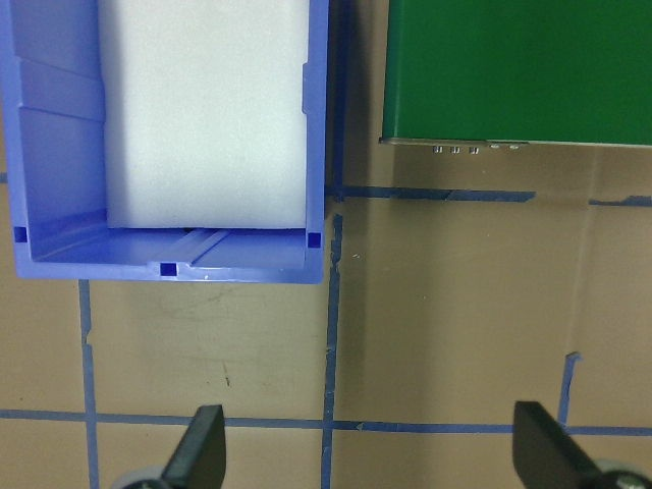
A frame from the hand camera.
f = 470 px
Prompt: Give me the direct distance from point (105, 101) to point (219, 253). (Unit: centimetres) Leave out the unit.
Response: 17.0

Prompt: Give me the direct distance from point (118, 358) to point (350, 100). (Unit: centimetres) Leave out the unit.
Response: 33.7

Prompt: Give me the direct distance from point (93, 417) to point (365, 95). (Unit: centimetres) Leave out the unit.
Response: 41.9

